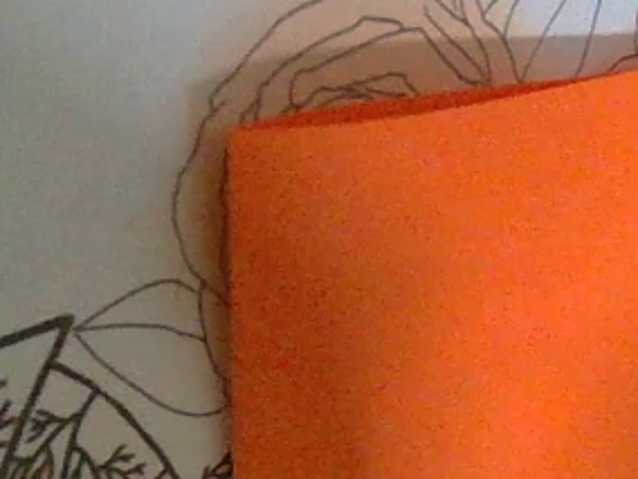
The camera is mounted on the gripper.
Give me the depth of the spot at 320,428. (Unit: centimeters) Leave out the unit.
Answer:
8
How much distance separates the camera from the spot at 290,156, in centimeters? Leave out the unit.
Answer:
7
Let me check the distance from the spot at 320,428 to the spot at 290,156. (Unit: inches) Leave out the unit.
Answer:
1
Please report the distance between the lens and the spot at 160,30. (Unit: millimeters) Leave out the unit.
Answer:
64
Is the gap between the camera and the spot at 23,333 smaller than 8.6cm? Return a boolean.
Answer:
true
